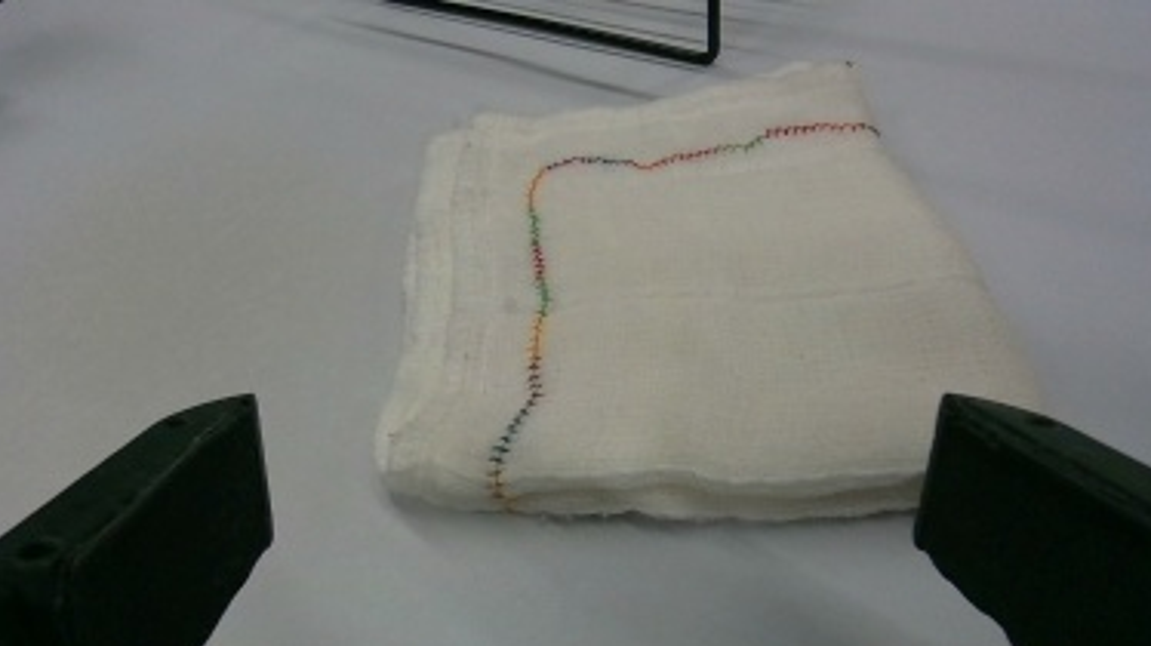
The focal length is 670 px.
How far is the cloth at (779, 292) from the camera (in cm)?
16.8
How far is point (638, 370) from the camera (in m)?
0.156
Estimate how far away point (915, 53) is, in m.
0.225
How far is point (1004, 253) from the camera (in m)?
0.167
